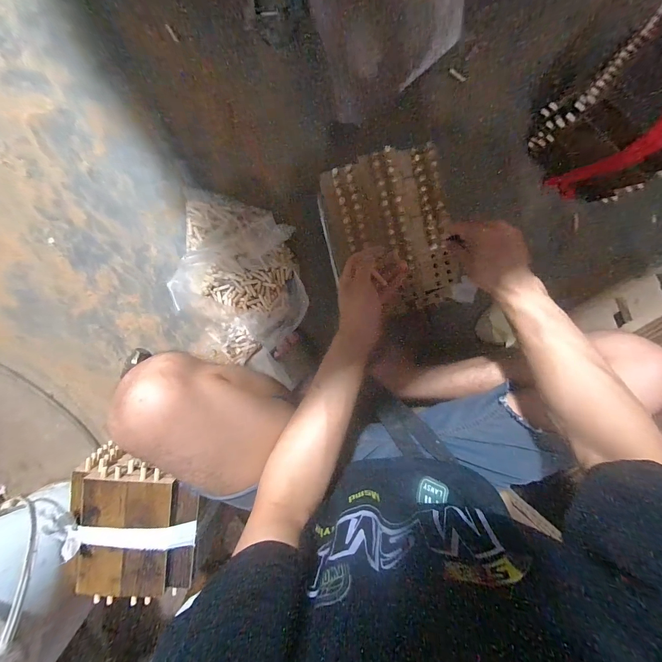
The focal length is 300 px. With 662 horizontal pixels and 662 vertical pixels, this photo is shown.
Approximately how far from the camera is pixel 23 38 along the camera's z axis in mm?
616

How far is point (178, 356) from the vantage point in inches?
13.85

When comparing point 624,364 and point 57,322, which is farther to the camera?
point 57,322

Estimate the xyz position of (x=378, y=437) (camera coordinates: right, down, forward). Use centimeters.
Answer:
(7.8, 17.7, 49.7)

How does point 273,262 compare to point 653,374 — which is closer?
point 653,374

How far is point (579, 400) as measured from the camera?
1.075 ft

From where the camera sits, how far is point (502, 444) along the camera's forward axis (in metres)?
0.468

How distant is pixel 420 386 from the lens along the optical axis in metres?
0.550

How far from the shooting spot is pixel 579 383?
331mm

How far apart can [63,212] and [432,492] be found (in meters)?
0.905

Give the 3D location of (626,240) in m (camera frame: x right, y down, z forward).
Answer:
(0.675, -0.206, 0.684)

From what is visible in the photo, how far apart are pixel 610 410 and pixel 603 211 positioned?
0.594 meters

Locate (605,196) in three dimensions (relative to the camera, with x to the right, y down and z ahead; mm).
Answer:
(594, -291, 648)

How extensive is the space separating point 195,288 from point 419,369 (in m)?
0.496

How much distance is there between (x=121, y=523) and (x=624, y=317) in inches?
39.64

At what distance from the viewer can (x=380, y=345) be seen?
1.837 feet

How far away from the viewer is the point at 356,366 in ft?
1.287

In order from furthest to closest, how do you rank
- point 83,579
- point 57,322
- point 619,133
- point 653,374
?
point 57,322, point 619,133, point 83,579, point 653,374

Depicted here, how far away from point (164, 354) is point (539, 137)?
85.9 cm

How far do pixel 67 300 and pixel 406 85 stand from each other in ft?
2.867

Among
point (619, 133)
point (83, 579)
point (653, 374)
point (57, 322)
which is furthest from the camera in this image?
point (57, 322)

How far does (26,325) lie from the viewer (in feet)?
2.374

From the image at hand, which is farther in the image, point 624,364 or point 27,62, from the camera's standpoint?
point 27,62
